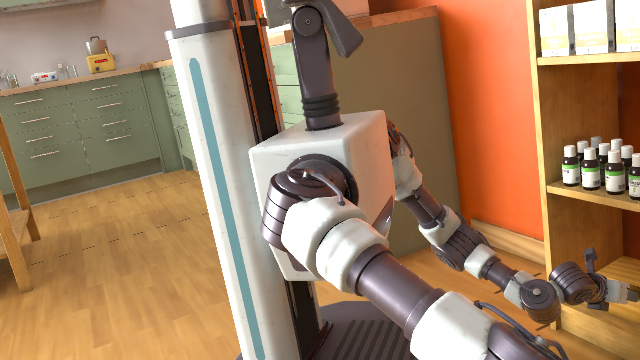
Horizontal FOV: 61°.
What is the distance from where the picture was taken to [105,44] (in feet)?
14.599

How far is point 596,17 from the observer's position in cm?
112.2

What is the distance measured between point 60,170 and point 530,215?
144.32 inches

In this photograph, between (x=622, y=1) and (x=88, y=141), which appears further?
(x=88, y=141)

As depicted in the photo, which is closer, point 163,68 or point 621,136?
point 621,136

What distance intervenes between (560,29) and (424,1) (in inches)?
36.18

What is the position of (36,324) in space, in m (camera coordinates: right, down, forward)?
(-1.100, 0.561, 2.091)

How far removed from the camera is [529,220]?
72.89 inches

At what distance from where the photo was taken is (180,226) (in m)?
3.019

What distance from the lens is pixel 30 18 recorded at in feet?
14.748

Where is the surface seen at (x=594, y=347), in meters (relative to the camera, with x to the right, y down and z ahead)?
(0.694, 0.424, 1.363)

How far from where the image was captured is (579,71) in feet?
4.405

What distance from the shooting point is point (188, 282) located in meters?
2.228

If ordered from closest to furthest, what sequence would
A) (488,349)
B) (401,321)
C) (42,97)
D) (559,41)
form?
(488,349), (401,321), (559,41), (42,97)

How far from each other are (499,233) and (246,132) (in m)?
1.362

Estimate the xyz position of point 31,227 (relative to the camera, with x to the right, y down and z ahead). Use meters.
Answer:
(-1.730, 0.285, 3.233)

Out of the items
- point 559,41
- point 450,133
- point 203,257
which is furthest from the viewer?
point 203,257

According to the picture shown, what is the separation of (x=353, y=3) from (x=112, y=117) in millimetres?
2887

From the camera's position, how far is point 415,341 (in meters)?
0.581

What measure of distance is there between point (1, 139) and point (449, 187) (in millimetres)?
2543

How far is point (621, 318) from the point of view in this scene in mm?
1309

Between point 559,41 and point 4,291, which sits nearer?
point 559,41

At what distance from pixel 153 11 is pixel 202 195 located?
2190mm
